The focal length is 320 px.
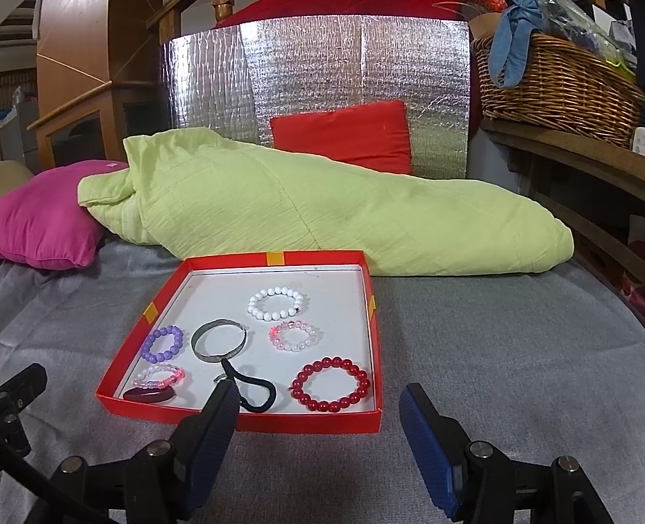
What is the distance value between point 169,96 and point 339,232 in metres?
0.898

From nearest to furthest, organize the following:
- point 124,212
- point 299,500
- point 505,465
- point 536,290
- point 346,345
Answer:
point 505,465 → point 299,500 → point 346,345 → point 536,290 → point 124,212

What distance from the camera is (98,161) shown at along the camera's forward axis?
2.059ft

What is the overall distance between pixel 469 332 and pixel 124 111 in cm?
105.2

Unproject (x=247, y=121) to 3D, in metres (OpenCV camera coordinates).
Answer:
(-0.236, -0.459, 0.934)

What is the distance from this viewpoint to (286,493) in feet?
0.567

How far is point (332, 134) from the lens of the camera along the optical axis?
0.872 m

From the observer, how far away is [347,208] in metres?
0.435

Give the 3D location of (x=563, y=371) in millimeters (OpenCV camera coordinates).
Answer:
(258, 106, 249)

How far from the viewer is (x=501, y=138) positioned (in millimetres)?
774

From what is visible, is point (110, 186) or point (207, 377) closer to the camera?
point (207, 377)

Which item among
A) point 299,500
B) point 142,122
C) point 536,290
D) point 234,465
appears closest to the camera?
point 299,500

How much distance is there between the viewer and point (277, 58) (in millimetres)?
833

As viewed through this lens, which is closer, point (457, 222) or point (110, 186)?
point (457, 222)

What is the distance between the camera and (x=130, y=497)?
4.6 centimetres

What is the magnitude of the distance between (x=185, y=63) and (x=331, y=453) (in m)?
1.134

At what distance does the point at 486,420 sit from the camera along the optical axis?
0.706 feet

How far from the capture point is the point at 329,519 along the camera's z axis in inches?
6.07

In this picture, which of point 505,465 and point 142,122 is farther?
point 142,122

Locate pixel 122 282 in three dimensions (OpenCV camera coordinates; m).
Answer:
(-0.356, 0.026, 0.486)

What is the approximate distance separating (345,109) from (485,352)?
808 mm

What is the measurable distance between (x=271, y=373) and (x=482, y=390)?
196 mm

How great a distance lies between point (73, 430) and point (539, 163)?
1.261 metres
